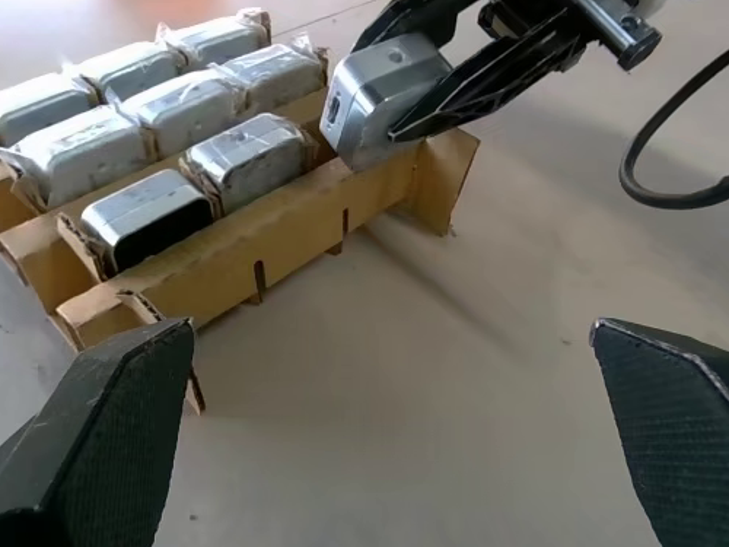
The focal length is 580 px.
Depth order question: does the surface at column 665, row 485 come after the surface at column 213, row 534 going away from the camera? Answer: No
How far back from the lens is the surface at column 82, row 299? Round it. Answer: Around 0.18 m.
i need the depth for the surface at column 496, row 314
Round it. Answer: It's 0.23 m away.
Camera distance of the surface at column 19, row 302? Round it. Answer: Somewhere near 0.22 m.
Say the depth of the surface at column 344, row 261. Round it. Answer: Looks like 0.25 m.
